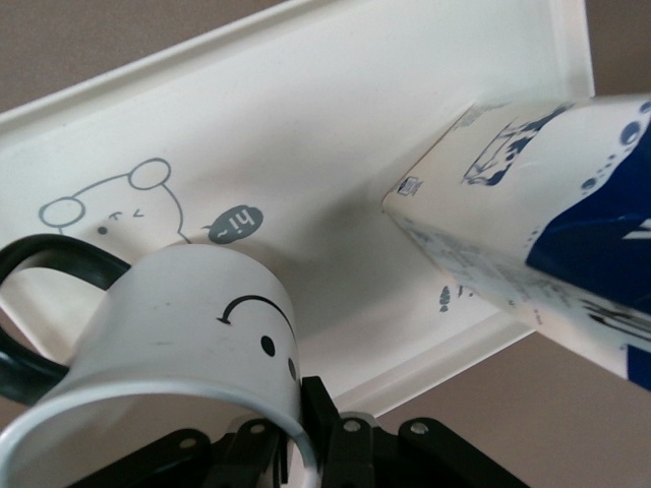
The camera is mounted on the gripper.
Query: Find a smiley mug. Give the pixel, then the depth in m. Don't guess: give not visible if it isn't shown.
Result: [183, 336], 0.12 meters
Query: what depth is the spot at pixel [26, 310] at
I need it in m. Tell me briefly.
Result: Maybe 0.18 meters.
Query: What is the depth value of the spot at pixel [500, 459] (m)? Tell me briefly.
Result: Estimated at 0.29 meters.
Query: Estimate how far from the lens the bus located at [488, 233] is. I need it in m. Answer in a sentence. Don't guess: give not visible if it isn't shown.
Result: not visible
